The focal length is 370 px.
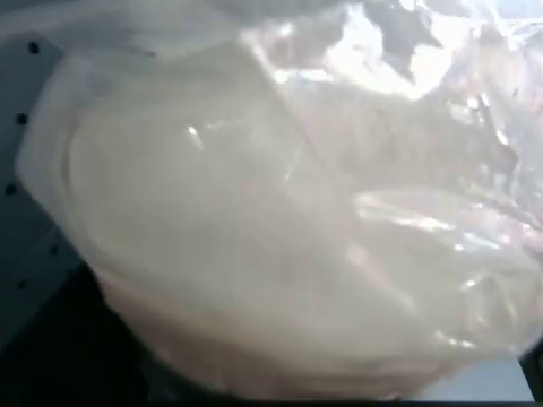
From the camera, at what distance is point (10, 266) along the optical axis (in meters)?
0.210

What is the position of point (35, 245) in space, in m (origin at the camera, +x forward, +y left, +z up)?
(0.222, 0.135, -0.025)

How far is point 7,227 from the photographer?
204 mm

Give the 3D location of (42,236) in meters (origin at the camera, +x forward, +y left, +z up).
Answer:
(0.225, 0.133, -0.020)

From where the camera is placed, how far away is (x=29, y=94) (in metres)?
0.202

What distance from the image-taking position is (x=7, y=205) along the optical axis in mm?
202

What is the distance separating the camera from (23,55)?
19.6cm

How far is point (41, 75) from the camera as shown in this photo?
8.15 inches

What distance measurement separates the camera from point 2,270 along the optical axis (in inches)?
8.13

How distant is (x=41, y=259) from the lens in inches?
8.92

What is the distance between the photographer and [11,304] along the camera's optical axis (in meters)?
0.215
